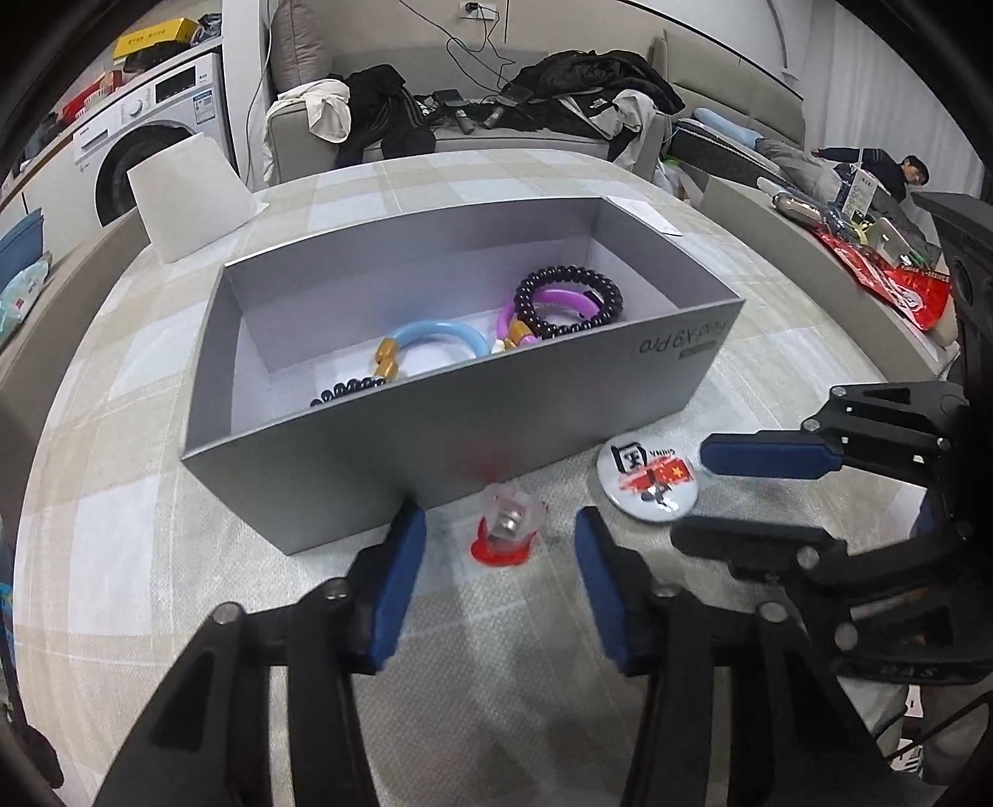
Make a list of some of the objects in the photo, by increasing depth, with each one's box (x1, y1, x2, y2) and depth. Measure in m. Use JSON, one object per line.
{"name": "clear red push pin", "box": [470, 483, 547, 567], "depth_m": 0.114}
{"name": "round white badge", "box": [597, 432, 699, 523], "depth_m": 0.129}
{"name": "gray cardboard box", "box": [182, 197, 743, 553], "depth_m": 0.141}
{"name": "blue bracelet", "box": [374, 320, 490, 380], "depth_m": 0.161}
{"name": "black bead bracelet", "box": [514, 266, 623, 339], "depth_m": 0.168}
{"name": "purple bracelet", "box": [496, 288, 601, 345], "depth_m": 0.178}

